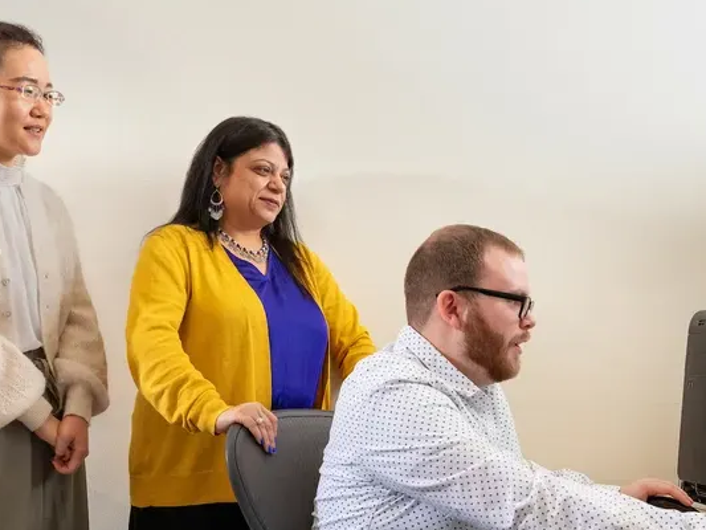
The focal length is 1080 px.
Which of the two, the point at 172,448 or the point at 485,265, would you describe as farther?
the point at 172,448

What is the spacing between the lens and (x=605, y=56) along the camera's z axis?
2.93 meters

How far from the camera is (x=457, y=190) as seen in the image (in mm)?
2814

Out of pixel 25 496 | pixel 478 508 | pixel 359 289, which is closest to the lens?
pixel 478 508

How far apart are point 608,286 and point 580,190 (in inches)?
10.5

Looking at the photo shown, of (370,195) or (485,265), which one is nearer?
(485,265)

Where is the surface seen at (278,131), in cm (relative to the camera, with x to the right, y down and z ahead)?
(-17, -31, 251)

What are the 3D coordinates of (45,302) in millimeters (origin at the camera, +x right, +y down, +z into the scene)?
(-660, 81, 2297)

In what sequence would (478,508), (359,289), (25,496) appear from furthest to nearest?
1. (359,289)
2. (25,496)
3. (478,508)

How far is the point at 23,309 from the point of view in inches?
88.4

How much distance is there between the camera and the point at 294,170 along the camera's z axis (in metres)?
2.74

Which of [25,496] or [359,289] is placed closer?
[25,496]

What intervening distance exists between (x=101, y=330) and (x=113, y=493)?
15.6 inches

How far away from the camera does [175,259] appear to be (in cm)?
237

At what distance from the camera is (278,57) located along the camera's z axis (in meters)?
2.75

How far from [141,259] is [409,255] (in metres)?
0.74

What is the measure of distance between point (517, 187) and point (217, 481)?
1.12 m

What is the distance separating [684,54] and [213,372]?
156 centimetres

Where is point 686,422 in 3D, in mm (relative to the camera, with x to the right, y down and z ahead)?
(740, 349, 2406)

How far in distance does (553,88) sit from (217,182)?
3.18 feet

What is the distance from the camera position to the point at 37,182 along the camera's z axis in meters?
2.41

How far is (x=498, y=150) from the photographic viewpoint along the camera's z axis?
285cm

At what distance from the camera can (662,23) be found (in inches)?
117
